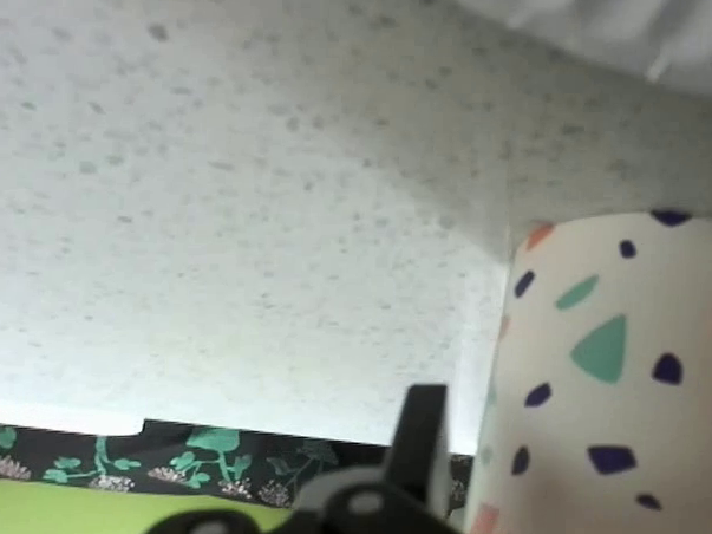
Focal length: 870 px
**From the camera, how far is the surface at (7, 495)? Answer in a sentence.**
The depth of the surface at (7, 495) is 203.1 cm.

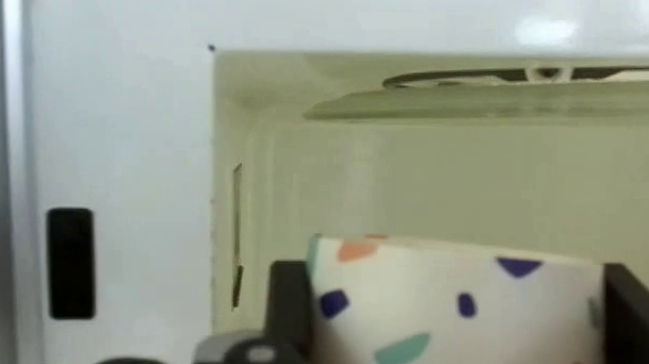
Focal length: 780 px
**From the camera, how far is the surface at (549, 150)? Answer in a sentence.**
The depth of the surface at (549, 150) is 49.3 cm.

